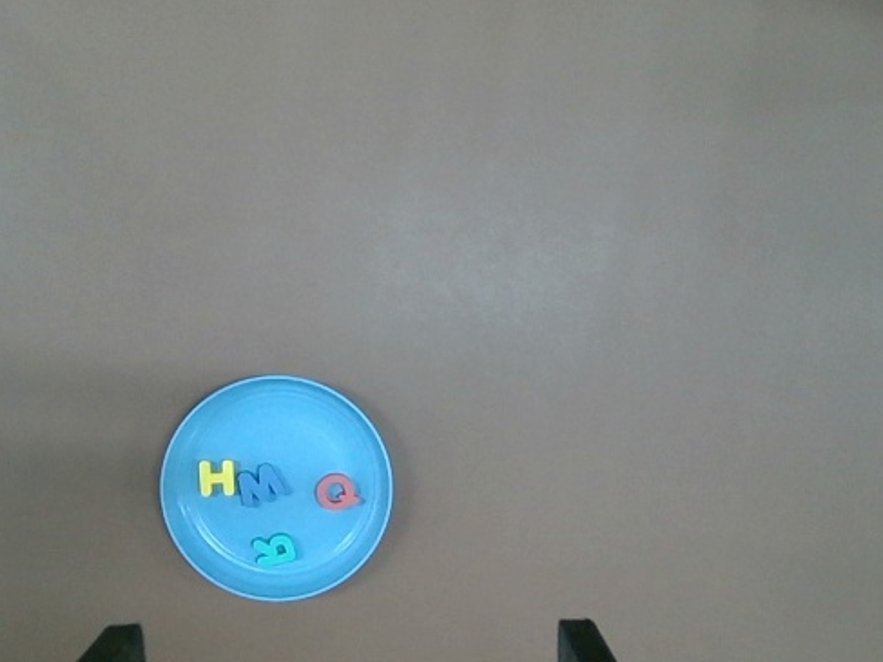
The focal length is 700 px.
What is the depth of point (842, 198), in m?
0.63
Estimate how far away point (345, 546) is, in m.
0.62
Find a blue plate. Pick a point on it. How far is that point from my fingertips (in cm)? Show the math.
Where the fingertips would meet: pixel (353, 630), depth ≈ 16.4 cm
Blue plate: pixel (276, 470), depth ≈ 61.6 cm
Forward = object depth - fingertip depth = 61.6 - 16.4 = 45.2 cm
Right of the fingertips ≈ -9.7 cm
Down from the fingertips ≈ 2.4 cm
Straight-line distance = √(forward² + right² + down²) = √(45.2² + (-9.7)² + 2.4²) = 46.3 cm
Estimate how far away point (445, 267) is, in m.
0.62
